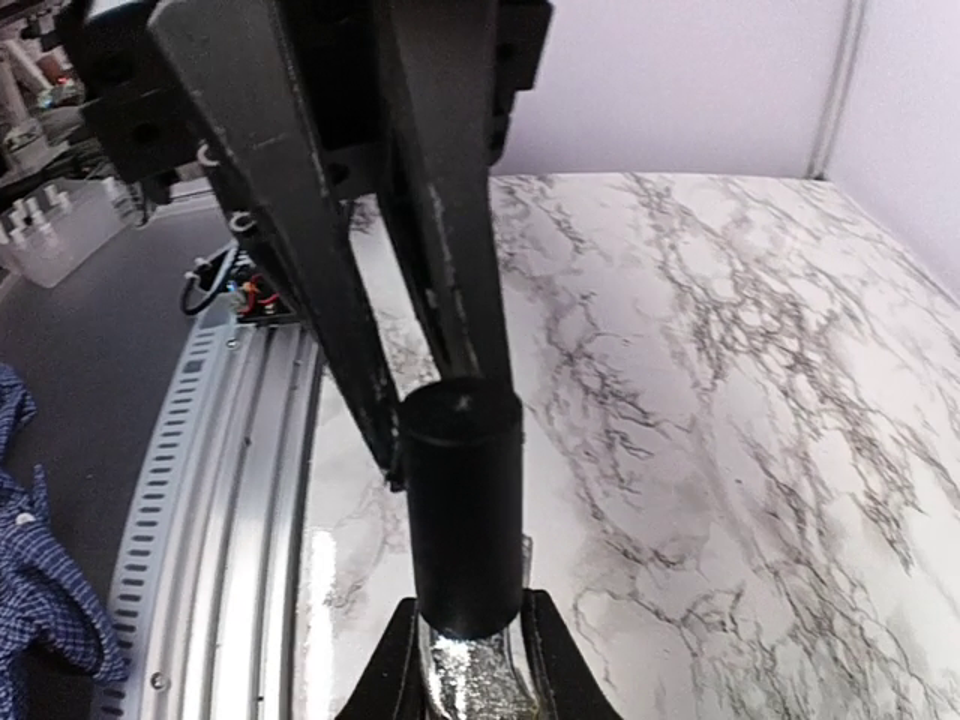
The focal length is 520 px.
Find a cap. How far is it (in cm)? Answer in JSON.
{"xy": [462, 510], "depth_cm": 6.1}
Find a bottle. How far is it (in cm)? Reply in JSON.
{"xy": [473, 675], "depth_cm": 6.5}
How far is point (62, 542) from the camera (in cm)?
27.5
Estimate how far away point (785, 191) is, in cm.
59.7
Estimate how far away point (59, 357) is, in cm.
41.3
